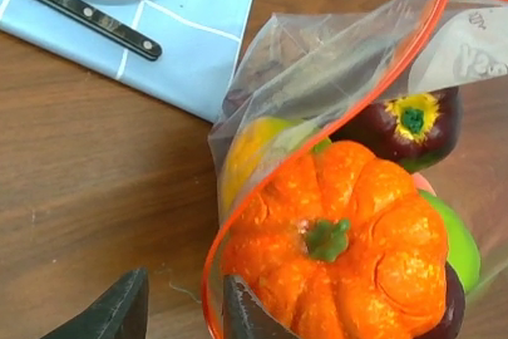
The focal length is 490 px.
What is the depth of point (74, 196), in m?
0.320
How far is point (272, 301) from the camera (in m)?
0.160
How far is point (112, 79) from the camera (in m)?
0.344
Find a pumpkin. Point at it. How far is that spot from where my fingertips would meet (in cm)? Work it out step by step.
Where the fingertips would meet: pixel (184, 284), depth ≈ 14.8 cm
Pumpkin: pixel (341, 251), depth ≈ 16.0 cm
Ahead = object depth − fingertip depth = 16.0 − 14.8 = 1.2 cm
Right of the fingertips ≈ 5.1 cm
Down from the fingertips ≈ -0.9 cm
Total distance = √(ahead² + right² + down²) = √(1.2² + 5.1² + (-0.9)²) = 5.3 cm
